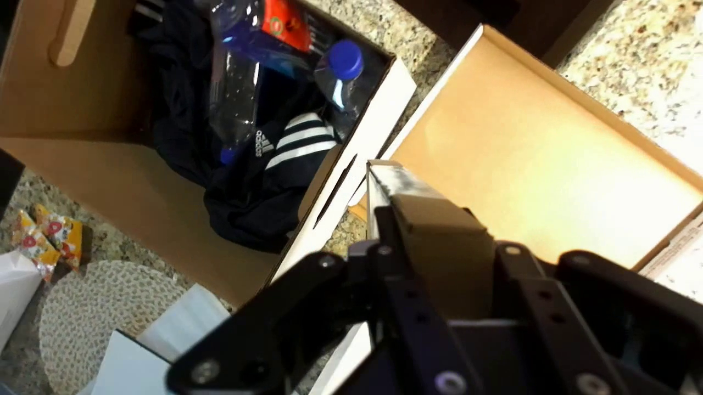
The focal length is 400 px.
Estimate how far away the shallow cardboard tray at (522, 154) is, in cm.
57.4
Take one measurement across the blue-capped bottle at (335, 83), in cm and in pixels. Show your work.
True span ≈ 5.9 cm
Edges: (314, 72), (367, 101)
Span in the image = √((367 − 314)² + (101 − 72)²) = 60 px
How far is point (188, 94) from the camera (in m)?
0.55
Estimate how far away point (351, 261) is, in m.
0.13
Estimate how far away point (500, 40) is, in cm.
54.7
